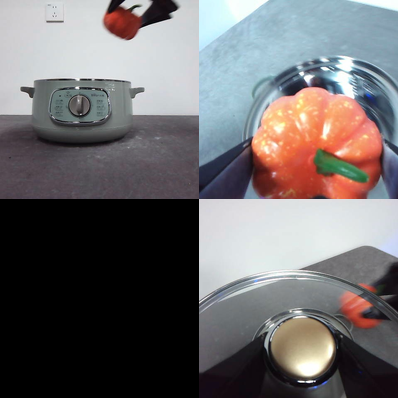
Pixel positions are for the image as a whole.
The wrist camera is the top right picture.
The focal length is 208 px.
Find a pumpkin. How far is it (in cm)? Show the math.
Location: (318, 149)
Edge pixels: (252, 150), (381, 150)
Span in pixels = 381 - 252 = 129 px
Actual span ≈ 6.3 cm
Depth = focal length × actual span / span in pixels = 208 × 6.3 / 129 = 10.2 cm
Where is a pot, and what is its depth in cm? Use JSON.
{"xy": [350, 89], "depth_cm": 36.3}
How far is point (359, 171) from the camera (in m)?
0.089
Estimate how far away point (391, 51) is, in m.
0.523
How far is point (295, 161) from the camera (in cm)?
9.6
